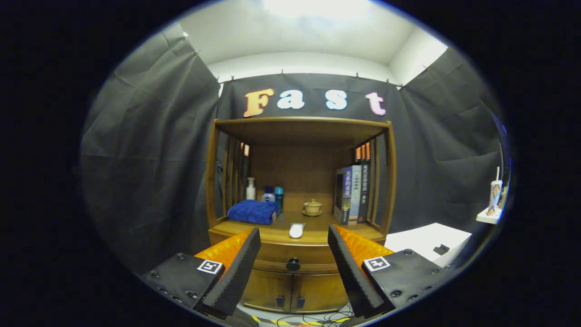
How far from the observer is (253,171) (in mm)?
789

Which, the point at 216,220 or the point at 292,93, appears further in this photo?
the point at 292,93

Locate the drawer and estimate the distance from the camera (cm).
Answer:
[272,259], 36.9 cm

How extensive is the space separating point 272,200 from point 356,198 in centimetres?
40.2

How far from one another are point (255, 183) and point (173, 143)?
2.213 ft

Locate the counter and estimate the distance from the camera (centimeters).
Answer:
(272, 234), 43.7 centimeters

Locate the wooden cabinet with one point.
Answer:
(300, 290)

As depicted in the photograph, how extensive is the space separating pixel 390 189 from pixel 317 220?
358mm

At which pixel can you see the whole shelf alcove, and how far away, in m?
[300, 163], 0.770 m

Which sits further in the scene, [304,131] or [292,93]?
[292,93]

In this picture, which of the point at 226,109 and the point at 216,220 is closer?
the point at 216,220

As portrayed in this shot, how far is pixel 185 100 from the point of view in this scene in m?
0.788

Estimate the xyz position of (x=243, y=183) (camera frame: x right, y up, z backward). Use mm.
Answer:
(-267, -106, -721)

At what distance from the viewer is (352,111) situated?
97.6 centimetres

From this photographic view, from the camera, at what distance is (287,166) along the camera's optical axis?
0.775m

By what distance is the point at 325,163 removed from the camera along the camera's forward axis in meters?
0.756

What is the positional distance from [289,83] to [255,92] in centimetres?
30.5

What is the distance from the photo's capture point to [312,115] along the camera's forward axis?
1004 mm

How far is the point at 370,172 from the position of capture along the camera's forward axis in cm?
51.4

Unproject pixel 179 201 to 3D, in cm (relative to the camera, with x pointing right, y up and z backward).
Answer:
(-79.5, -28.6, -74.6)

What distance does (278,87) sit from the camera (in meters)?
1.073
